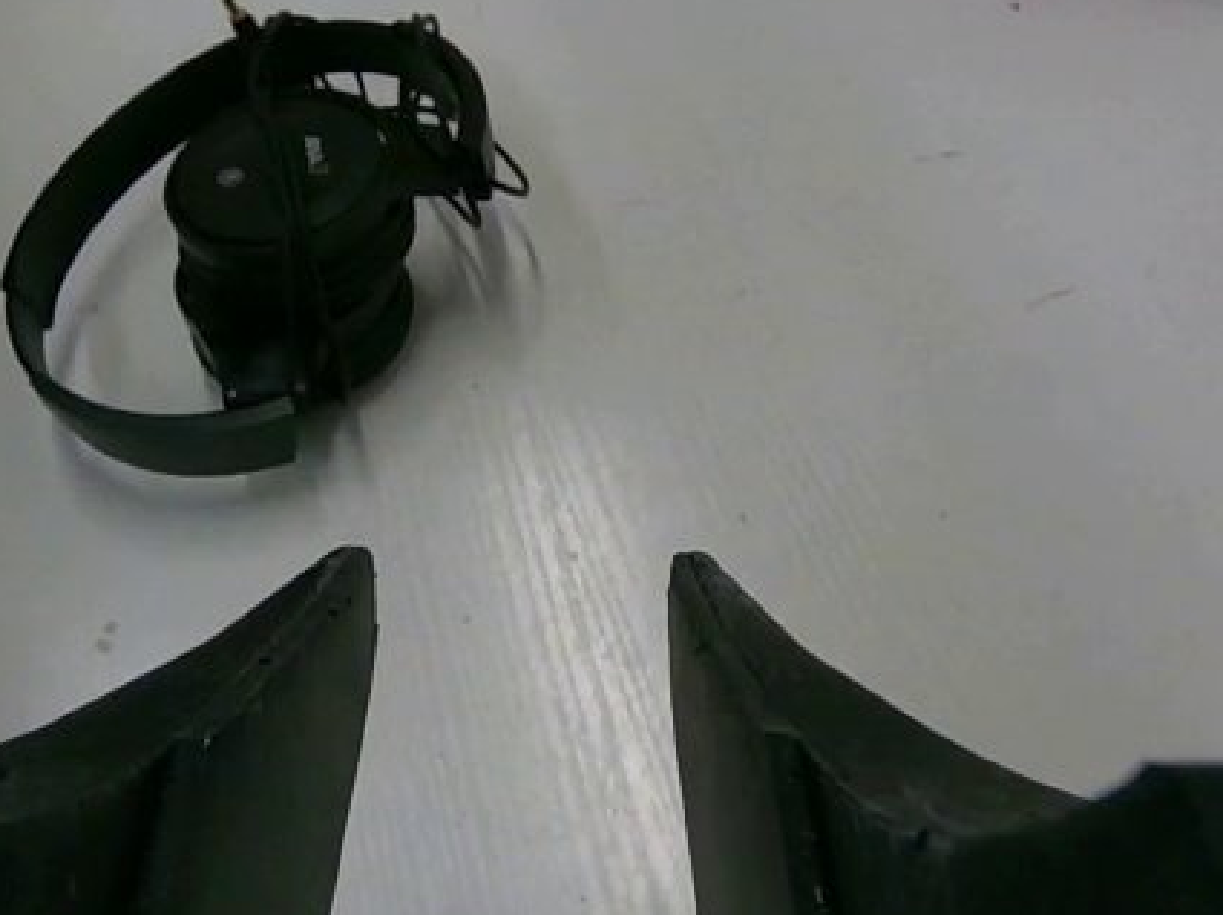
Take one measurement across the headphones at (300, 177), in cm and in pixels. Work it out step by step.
Physical size ≈ 16.1 cm
Edges: (80, 433), (435, 21)
Apparent size = √((435 - 80)² + (433 - 21)²) = 544 px
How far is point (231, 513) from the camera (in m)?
0.329
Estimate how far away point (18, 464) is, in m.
0.343
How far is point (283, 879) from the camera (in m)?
0.102
